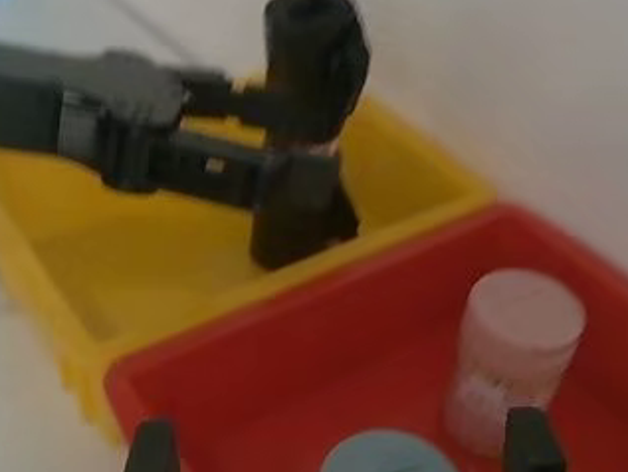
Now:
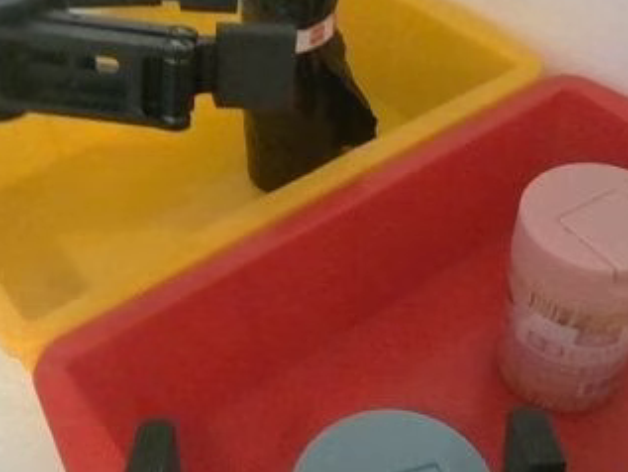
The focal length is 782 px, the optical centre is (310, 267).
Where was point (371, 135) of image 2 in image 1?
[355, 233]
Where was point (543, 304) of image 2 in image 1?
[483, 370]
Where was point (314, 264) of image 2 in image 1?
[311, 325]
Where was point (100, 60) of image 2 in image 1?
[209, 163]
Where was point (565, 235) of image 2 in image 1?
[502, 319]
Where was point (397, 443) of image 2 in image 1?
[380, 447]
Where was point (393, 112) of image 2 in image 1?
[372, 216]
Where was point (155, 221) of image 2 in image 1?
[171, 281]
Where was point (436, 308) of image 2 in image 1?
[396, 372]
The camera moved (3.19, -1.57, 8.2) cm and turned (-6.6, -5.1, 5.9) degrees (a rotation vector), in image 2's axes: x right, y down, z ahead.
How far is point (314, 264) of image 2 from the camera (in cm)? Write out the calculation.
Same point in image 1: (311, 325)
Lens distortion: small
Corrected for the turn = (311, 325) rotated by (6.6, 5.1, -5.9) degrees = (382, 231)
Parallax in x = 382 - 314 = 68 px
Pixels from centre = 382 - 310 = 72 px
Depth = (focal length * move right - pixels from centre * move ahead) / parallax = (782 * 3.19 - 72 * 8.2) / 68 = (2494.58 - 590.4) / 68 = 1904.18 / 68 = 28.0 cm
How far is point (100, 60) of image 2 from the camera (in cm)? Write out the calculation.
Same point in image 1: (209, 163)
Lens distortion: small
Corrected for the turn = (209, 163) rotated by (6.6, 5.1, -5.9) degrees = (263, 78)
Parallax in x = 263 - 100 = 163 px
Pixels from centre = 263 - 310 = -47 px
Depth = (focal length * move right - pixels from centre * move ahead) / parallax = (782 * 3.19 - (-47) * 8.2) / 163 = (2494.58 - (-385.4)) / 163 = 2879.98 / 163 = 17.7 cm
